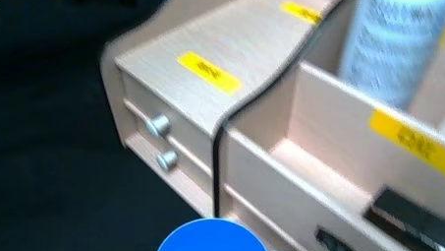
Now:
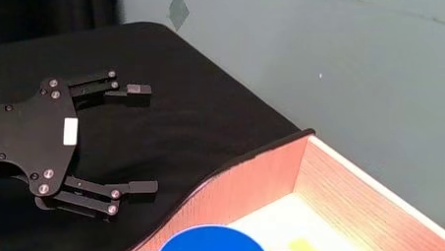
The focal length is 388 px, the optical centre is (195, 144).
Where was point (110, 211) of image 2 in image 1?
out of view
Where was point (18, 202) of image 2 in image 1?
[36, 57]
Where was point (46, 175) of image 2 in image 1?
out of view
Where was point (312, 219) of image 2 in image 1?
out of view
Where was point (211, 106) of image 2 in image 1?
out of view
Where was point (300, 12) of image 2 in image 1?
out of view
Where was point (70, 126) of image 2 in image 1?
out of view
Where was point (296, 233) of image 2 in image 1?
[285, 2]
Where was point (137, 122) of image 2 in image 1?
out of view
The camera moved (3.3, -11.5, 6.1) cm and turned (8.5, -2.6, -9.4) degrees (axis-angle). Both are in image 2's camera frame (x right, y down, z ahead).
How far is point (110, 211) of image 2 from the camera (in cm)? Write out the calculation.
In image 1: out of view, so can't triangulate
Depth by eye ≈ 23.4 cm
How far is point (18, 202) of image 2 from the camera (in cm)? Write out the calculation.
In image 1: (36, 57)
Lens distortion: small
Corrected for the turn = (36, 57) rotated by (-8.5, 2.6, 9.4) degrees = (71, 94)
Shift in y = 94 - 202 = -108 px
Pixels from centre = 94 - 144 = -50 px
Depth = (focal length × move down - pixels from centre × move ahead) / shift = (388 × (-11.5) - (-50) × 6.1) / (-108) = (-4462 - (-305)) / (-108) = -4157 / (-108) = 38.5 cm
